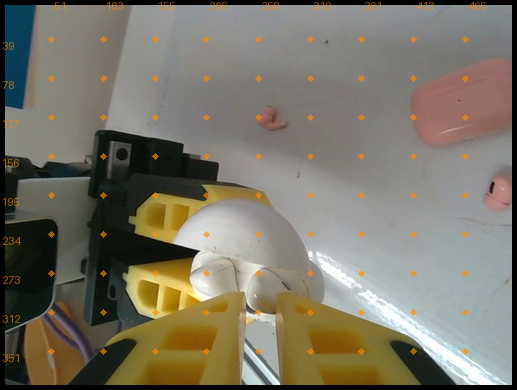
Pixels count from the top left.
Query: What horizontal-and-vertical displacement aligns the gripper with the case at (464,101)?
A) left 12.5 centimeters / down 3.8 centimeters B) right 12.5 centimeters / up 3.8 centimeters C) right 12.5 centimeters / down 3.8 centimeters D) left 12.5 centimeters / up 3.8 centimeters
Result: B
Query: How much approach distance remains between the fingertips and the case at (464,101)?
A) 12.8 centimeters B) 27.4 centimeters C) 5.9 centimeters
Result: A
